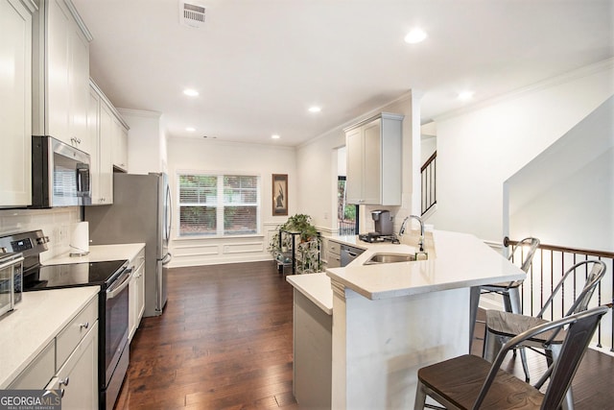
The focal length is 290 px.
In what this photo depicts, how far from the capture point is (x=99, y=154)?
285 cm

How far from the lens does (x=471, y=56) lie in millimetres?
2578

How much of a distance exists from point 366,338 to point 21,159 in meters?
1.95

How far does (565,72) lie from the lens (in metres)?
2.86

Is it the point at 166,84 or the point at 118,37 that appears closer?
the point at 118,37

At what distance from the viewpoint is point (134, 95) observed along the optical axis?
3.55 m

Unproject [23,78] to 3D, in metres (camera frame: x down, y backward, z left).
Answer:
(-0.67, -1.53, 1.50)

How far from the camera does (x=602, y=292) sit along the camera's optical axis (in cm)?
412

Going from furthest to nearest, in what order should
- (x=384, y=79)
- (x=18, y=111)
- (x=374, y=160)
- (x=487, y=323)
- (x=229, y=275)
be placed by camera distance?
(x=229, y=275), (x=374, y=160), (x=384, y=79), (x=487, y=323), (x=18, y=111)

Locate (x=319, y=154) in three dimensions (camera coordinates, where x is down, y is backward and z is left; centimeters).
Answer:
(-102, -582, -26)

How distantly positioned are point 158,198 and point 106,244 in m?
0.75

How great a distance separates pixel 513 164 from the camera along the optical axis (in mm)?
3369

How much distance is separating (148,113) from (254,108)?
155cm

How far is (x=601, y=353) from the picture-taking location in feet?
8.52

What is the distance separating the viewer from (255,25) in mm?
2160

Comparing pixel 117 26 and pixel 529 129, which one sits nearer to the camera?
pixel 117 26

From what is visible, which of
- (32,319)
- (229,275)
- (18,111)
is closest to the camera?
(32,319)

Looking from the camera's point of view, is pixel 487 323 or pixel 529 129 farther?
pixel 529 129

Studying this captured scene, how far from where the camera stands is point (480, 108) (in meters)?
3.74

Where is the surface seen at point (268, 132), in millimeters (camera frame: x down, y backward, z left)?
(-1393, -5527, 743)

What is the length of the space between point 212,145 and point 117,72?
3366 millimetres

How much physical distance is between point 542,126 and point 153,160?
4865 millimetres

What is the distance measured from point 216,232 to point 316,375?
17.1ft
